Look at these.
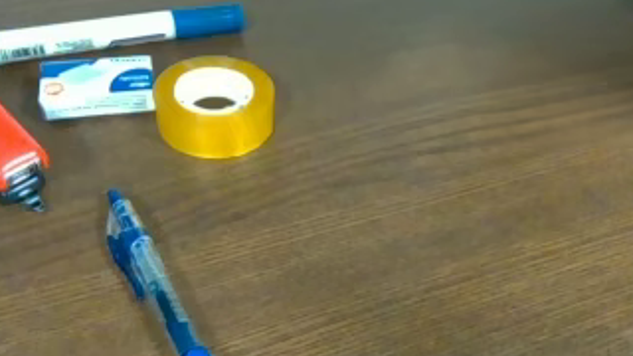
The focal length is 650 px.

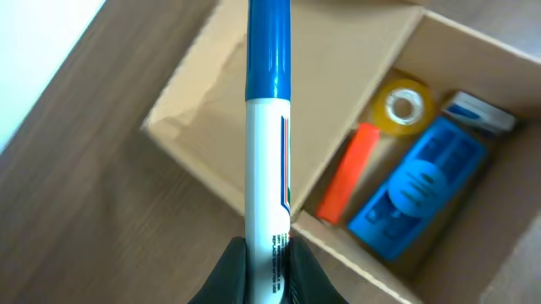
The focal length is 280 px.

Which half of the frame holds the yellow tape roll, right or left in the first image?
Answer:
left
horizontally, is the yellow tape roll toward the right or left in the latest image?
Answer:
right
